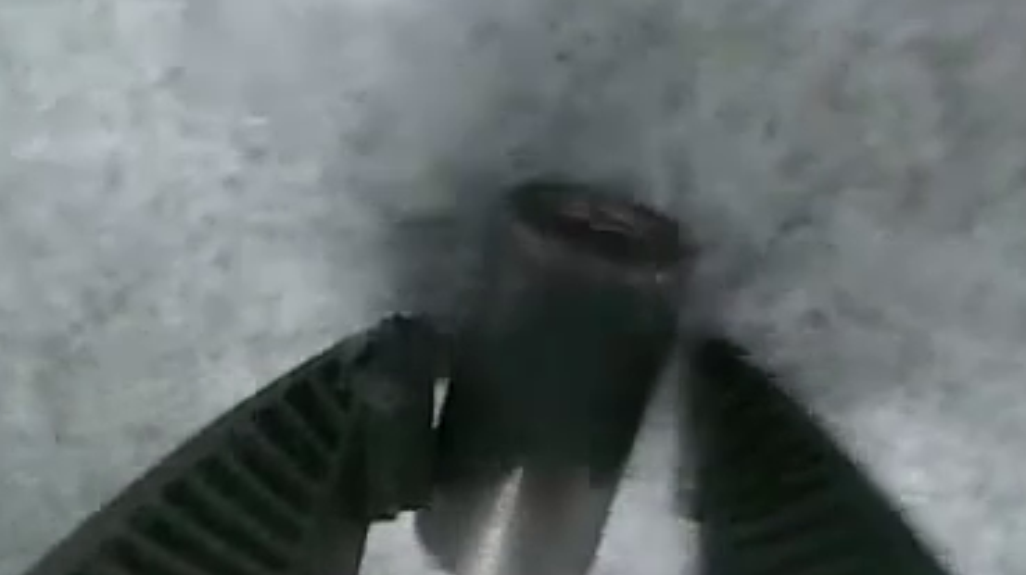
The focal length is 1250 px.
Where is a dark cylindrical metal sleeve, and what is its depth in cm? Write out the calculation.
Location: (565, 343)
Edges: (456, 360), (639, 424)
Size in the image = √((639 - 456)² + (424 - 360)²) = 194 px
Physical size ≈ 1.7 cm
Depth = focal length · physical size / size in the image = 1250 · 1.7 / 194 = 11.0 cm
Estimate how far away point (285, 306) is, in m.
0.124
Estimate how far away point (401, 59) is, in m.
0.116
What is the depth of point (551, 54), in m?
0.115
